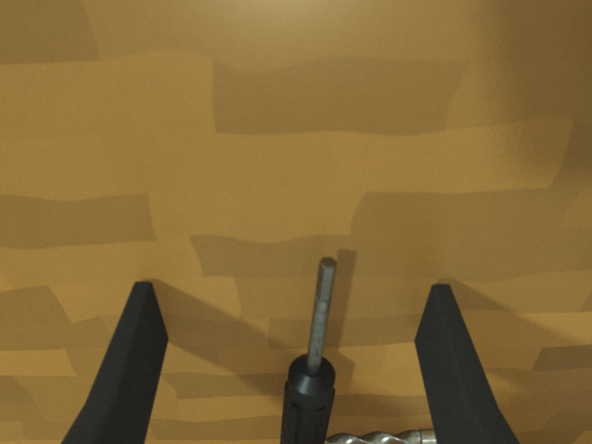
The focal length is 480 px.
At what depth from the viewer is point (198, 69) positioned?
7.6 cm

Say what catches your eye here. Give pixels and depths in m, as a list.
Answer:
- screwdriver (310, 384): 0.116 m

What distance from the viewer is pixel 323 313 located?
0.10 metres

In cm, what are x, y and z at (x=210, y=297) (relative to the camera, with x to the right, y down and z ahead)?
(-2.0, 1.8, 11.1)

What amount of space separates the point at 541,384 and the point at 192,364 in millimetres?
101

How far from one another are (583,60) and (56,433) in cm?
17.2

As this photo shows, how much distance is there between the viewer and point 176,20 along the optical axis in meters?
0.07

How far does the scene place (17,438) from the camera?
0.503ft

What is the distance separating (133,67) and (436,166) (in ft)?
0.18

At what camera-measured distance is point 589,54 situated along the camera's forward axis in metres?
0.08

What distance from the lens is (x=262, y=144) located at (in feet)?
0.28

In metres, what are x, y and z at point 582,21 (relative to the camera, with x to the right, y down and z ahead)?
(0.043, -0.030, 0.073)

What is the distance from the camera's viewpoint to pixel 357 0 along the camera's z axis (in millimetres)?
70

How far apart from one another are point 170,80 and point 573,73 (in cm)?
6.5

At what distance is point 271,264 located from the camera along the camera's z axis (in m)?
0.10
